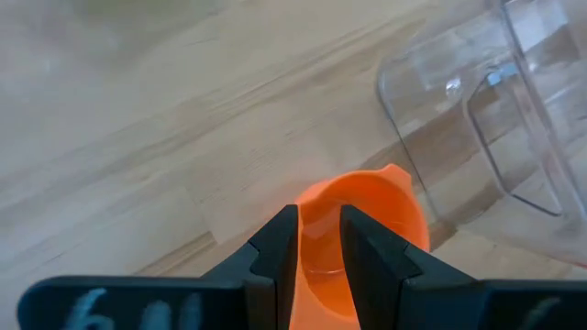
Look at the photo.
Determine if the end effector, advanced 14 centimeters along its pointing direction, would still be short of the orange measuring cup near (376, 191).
no
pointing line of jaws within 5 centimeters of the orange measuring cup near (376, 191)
yes
